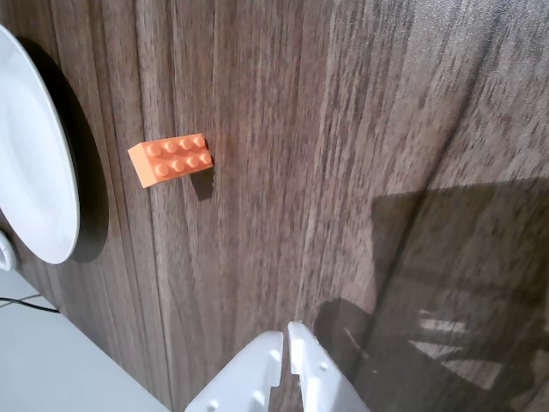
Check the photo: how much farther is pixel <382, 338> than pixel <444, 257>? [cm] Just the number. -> 2.3
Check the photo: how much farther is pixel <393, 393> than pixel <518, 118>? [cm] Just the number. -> 4.9
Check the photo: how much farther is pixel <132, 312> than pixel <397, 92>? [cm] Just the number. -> 16.3
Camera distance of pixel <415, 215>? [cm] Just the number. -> 9.8
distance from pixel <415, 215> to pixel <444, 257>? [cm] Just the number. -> 1.6
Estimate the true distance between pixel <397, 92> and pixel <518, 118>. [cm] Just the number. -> 3.1
